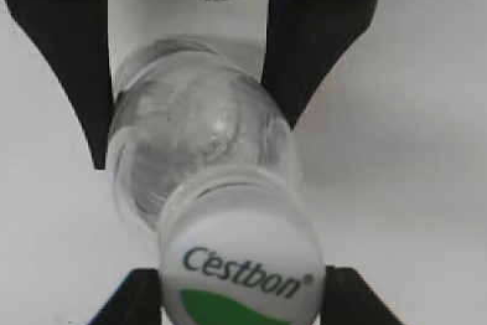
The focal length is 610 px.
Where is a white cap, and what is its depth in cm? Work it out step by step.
Position in the image: (242, 271)
Opposite edges: (160, 264), (322, 260)
Size in pixels = √((322 − 160)² + (264 − 260)²) = 162 px
Actual size ≈ 3.1 cm
Depth = focal length × actual size / size in pixels = 610 × 3.1 / 162 = 11.7 cm
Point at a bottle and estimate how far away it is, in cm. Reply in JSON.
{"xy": [203, 165], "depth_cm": 13.6}
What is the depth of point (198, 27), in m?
0.270
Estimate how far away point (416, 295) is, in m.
0.334
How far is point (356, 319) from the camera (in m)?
0.096
